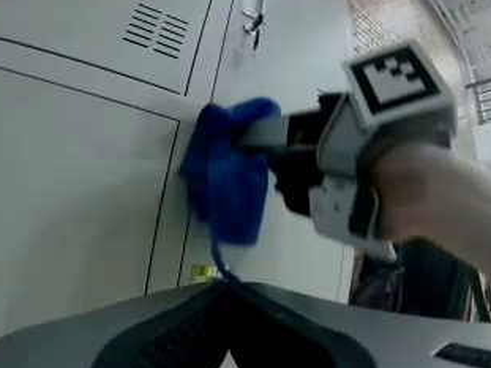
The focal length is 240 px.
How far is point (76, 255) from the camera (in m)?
0.182
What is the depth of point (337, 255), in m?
0.332
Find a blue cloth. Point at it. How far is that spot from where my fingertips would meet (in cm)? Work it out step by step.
Where the fingertips would meet: at (247, 268), depth ≈ 11.0 cm
Blue cloth: at (228, 180), depth ≈ 21.3 cm
Ahead = object depth - fingertip depth = 21.3 - 11.0 = 10.3 cm
Right of the fingertips ≈ -1.0 cm
Down from the fingertips ≈ -3.3 cm
Straight-line distance = sqrt(ahead^2 + right^2 + down^2) = sqrt(10.3^2 + (-1.0)^2 + (-3.3)^2) = 10.9 cm
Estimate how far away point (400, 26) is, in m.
1.769
